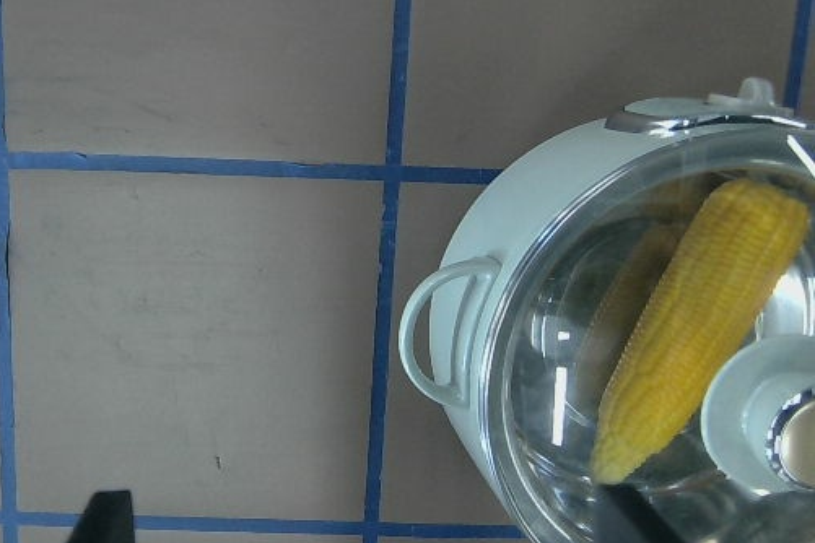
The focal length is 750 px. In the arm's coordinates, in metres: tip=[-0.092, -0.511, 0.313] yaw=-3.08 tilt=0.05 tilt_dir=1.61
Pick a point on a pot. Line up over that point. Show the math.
Pot: at (488, 267)
Going straight down, the gripper lands at: (319, 248)
Gap right in the picture ≈ 0.076 m
Gap up in the picture ≈ 0.011 m, ignoring height (the point only appears below the landing spot because of the viewpoint)
Picture right, in the arm's axes = (cos(yaw), sin(yaw)) = (cos(-3.08), sin(-3.08)) = (-0.998, -0.062)
Picture up, in the arm's axes = (-sin(yaw), cos(yaw)) = (0.062, -0.998)
Move = gap right · picture right + gap up · picture up = 0.076 · (-0.998, -0.062) + 0.011 · (0.062, -0.998) = (-0.075, -0.016) m
Target = tip + move = (-0.092, -0.511) + (-0.075, -0.016) = (-0.167, -0.527) m
Distance to move = √((-0.075)² + (-0.016)²) = 0.077 m
Already lined up (within 0.02 m)? 0.077 ≥ 0.02, so no
